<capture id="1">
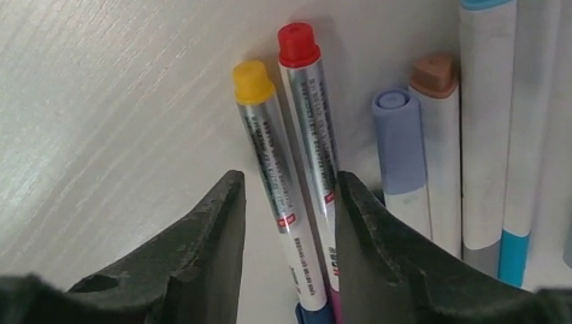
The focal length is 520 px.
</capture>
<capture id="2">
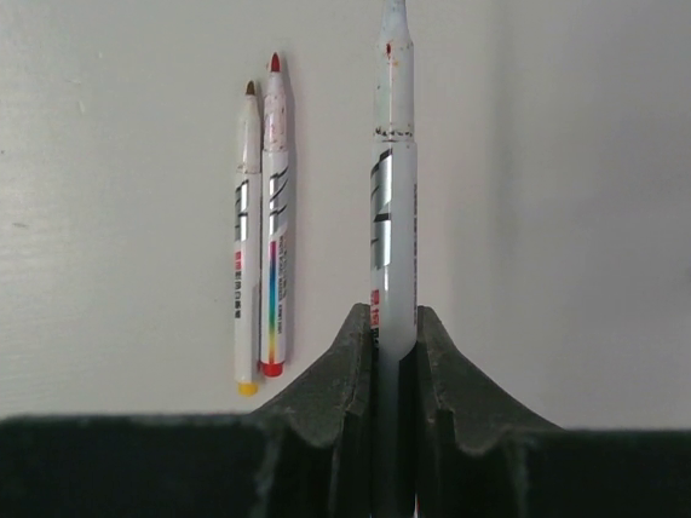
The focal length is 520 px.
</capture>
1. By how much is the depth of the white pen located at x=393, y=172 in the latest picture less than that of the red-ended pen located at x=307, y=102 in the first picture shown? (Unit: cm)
2.4
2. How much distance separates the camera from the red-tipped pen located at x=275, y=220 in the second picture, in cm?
21.7
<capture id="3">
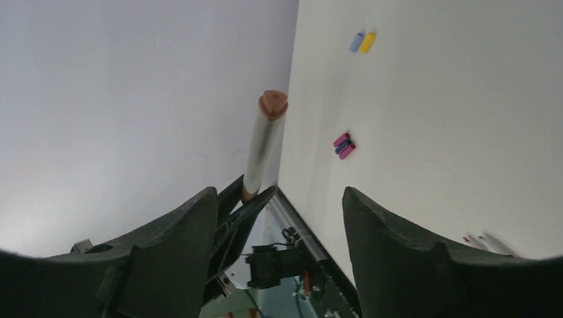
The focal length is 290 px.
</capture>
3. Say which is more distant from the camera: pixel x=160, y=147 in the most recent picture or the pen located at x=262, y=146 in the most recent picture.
pixel x=160, y=147 in the most recent picture
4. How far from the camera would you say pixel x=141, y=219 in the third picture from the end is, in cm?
17.1
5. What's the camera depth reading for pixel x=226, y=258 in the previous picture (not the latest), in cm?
22.5
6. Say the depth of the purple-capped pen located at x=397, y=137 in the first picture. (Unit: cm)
14.0
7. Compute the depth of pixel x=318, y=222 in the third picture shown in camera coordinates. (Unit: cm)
62.5
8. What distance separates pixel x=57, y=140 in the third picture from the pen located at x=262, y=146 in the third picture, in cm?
76.2
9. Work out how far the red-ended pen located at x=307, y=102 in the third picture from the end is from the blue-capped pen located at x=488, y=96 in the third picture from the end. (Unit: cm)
4.7
